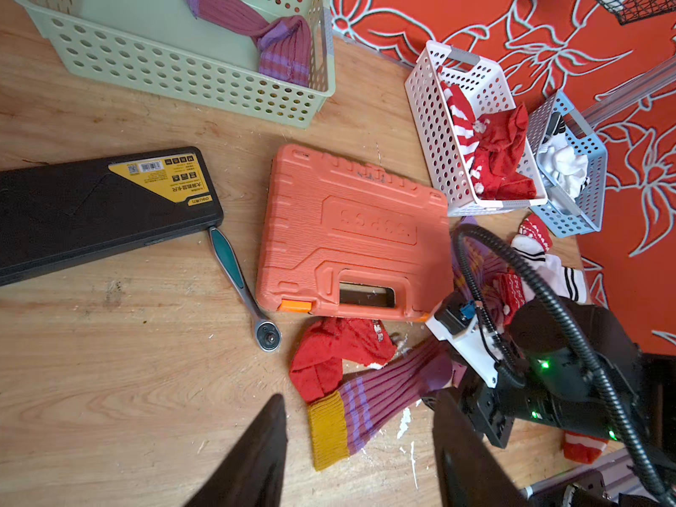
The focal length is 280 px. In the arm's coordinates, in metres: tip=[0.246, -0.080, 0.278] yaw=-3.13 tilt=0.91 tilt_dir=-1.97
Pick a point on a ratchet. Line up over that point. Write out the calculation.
Ratchet: pixel (242, 282)
Going straight down, the gripper lands at: (250, 370)
Error right in the image ≈ -0.021 m
Error up in the image ≈ 0.089 m
Image right, in the arm's axes = (cos(yaw), sin(yaw)) = (cos(-3.13), sin(-3.13)) = (-1.000, -0.012)
Image up, in the arm's axes = (-sin(yaw), cos(yaw)) = (0.012, -1.000)
Move = error right * image right + error up * image up = -0.021 * (-1.000, -0.012) + 0.089 * (0.012, -1.000) = (0.022, -0.089) m
New position = tip + move = (0.246, -0.080) + (0.022, -0.089) = (0.268, -0.169) m
Distance to move = sqrt(0.022^2 + (-0.089)^2) = 0.092 m
Lined up before the move (within 0.02 m)? 0.092 >= 0.02, so no
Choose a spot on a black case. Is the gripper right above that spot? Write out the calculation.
Black case: pixel (71, 210)
Going straight down, the gripper lands at: (250, 370)
Error right in the image ≈ -0.176 m
Error up in the image ≈ 0.134 m
Image right, in the arm's axes = (cos(yaw), sin(yaw)) = (cos(-3.13), sin(-3.13)) = (-1.000, -0.012)
Image up, in the arm's axes = (-sin(yaw), cos(yaw)) = (0.012, -1.000)
Move = error right * image right + error up * image up = -0.176 * (-1.000, -0.012) + 0.134 * (0.012, -1.000) = (0.178, -0.132) m
New position = tip + move = (0.246, -0.080) + (0.178, -0.132) = (0.424, -0.212) m
Distance to move = sqrt(0.178^2 + (-0.132)^2) = 0.222 m
Lined up (within 0.02 m)? 0.222 >= 0.02, so no
